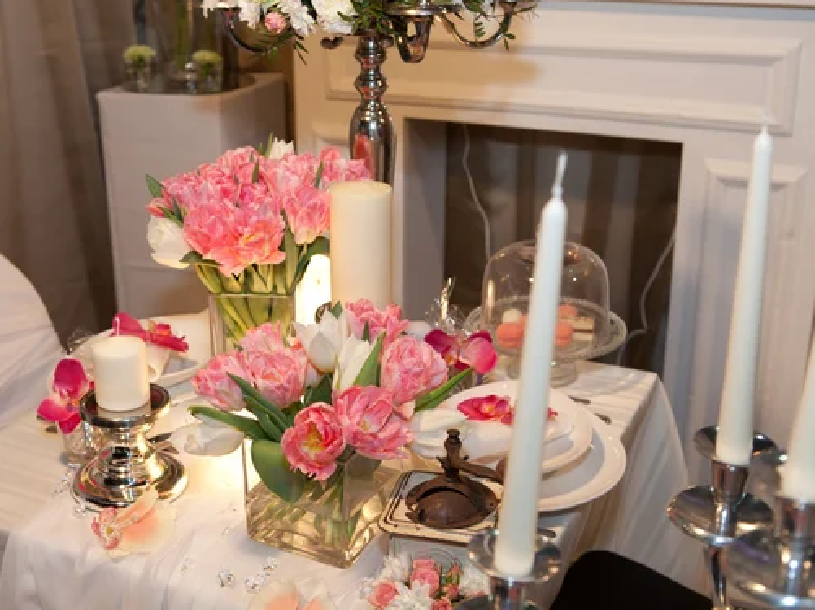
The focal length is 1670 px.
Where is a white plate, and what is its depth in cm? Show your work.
Location: (552, 448)
Endpoints: (451, 397), (591, 441)
Apparent span = sqrt((591 - 451)**2 + (441 - 397)**2) = 147 px
Actual span ~ 14.7 cm
Distance from the camera = focal length * actual span / apparent span = 1670 * 14.7 / 147 = 167.0 cm
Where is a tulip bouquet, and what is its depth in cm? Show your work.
Location: (248, 225)
Endpoints: (173, 267), (358, 160)
Apparent span = sqrt((358 - 173)**2 + (267 - 160)**2) = 214 px
Actual span ~ 22.4 cm
Distance from the camera = focal length * actual span / apparent span = 1670 * 22.4 / 214 = 174.8 cm
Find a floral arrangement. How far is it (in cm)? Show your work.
Location: (322, 394)
Endpoints: (189, 436), (492, 348)
Apparent span = sqrt((492 - 189)**2 + (436 - 348)**2) = 316 px
Actual span ~ 28.3 cm
Distance from the camera = focal length * actual span / apparent span = 1670 * 28.3 / 316 = 149.6 cm
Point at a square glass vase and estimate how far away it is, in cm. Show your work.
Location: (322, 511)
Endpoints: (246, 524), (389, 498)
Apparent span = sqrt((389 - 246)**2 + (524 - 498)**2) = 145 px
Actual span ~ 13.6 cm
Distance from the camera = focal length * actual span / apparent span = 1670 * 13.6 / 145 = 156.6 cm
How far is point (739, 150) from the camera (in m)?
2.362
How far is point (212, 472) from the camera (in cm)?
172.0
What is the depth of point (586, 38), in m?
2.421
